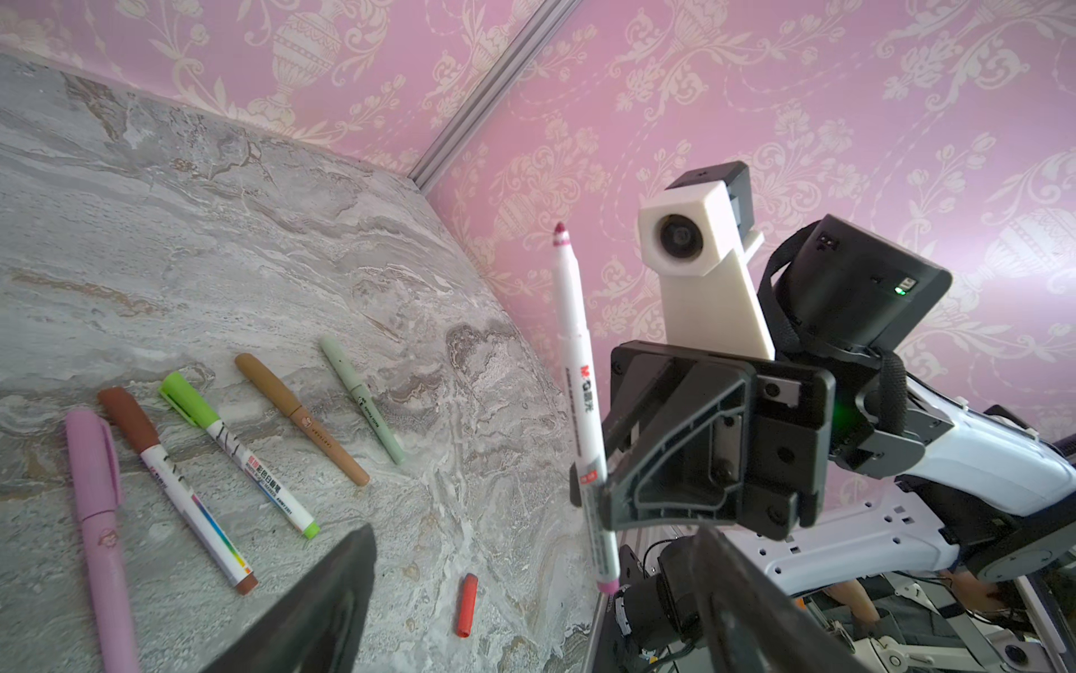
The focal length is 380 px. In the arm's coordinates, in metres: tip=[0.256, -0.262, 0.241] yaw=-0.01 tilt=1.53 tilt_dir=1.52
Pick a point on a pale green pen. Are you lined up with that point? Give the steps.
Pale green pen: at (362, 401)
Where the gripper would land if lowered vertically: below the image
Gap right in the image ≈ -0.010 m
Gap up in the image ≈ 0.221 m
Image right, in the arm's axes = (cos(yaw), sin(yaw)) = (cos(-0.01), sin(-0.01)) = (1.000, -0.010)
Image up, in the arm's axes = (-sin(yaw), cos(yaw)) = (0.010, 1.000)
Move = gap right × image right + gap up × image up = -0.010 × (1.000, -0.010) + 0.221 × (0.010, 1.000) = (-0.008, 0.221) m
Target = tip + move = (0.256, -0.262) + (-0.008, 0.221) = (0.248, -0.041) m
Length of the move = √((-0.008)² + 0.221²) = 0.221 m
Lined up (within 0.02 m)? 0.221 ≥ 0.02, so no
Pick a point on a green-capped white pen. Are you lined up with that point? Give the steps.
Green-capped white pen: at (234, 448)
Where the gripper would land if lowered vertically: below the image
Gap right in the image ≈ -0.068 m
Gap up in the image ≈ 0.128 m
Image right, in the arm's axes = (cos(yaw), sin(yaw)) = (cos(-0.01), sin(-0.01)) = (1.000, -0.010)
Image up, in the arm's axes = (-sin(yaw), cos(yaw)) = (0.010, 1.000)
Move = gap right × image right + gap up × image up = -0.068 × (1.000, -0.010) + 0.128 × (0.010, 1.000) = (-0.067, 0.129) m
Target = tip + move = (0.256, -0.262) + (-0.067, 0.129) = (0.189, -0.133) m
Length of the move = √((-0.067)² + 0.129²) = 0.145 m
Lined up (within 0.02 m)? 0.145 ≥ 0.02, so no
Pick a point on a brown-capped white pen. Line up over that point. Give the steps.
Brown-capped white pen: at (174, 483)
Where the gripper would land if lowered vertically: below the image
Gap right in the image ≈ -0.082 m
Gap up in the image ≈ 0.094 m
Image right, in the arm's axes = (cos(yaw), sin(yaw)) = (cos(-0.01), sin(-0.01)) = (1.000, -0.010)
Image up, in the arm's axes = (-sin(yaw), cos(yaw)) = (0.010, 1.000)
Move = gap right × image right + gap up × image up = -0.082 × (1.000, -0.010) + 0.094 × (0.010, 1.000) = (-0.081, 0.095) m
Target = tip + move = (0.256, -0.262) + (-0.081, 0.095) = (0.175, -0.167) m
Length of the move = √((-0.081)² + 0.095²) = 0.125 m
Already lined up (within 0.02 m)? 0.125 ≥ 0.02, so no
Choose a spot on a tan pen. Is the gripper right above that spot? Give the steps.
Tan pen: at (299, 417)
Where the gripper would land if lowered vertically: below the image
Gap right in the image ≈ -0.047 m
Gap up in the image ≈ 0.173 m
Image right, in the arm's axes = (cos(yaw), sin(yaw)) = (cos(-0.01), sin(-0.01)) = (1.000, -0.010)
Image up, in the arm's axes = (-sin(yaw), cos(yaw)) = (0.010, 1.000)
Move = gap right × image right + gap up × image up = -0.047 × (1.000, -0.010) + 0.173 × (0.010, 1.000) = (-0.045, 0.173) m
Target = tip + move = (0.256, -0.262) + (-0.045, 0.173) = (0.211, -0.089) m
Length of the move = √((-0.045)² + 0.173²) = 0.179 m
Lined up (within 0.02 m)? 0.179 ≥ 0.02, so no
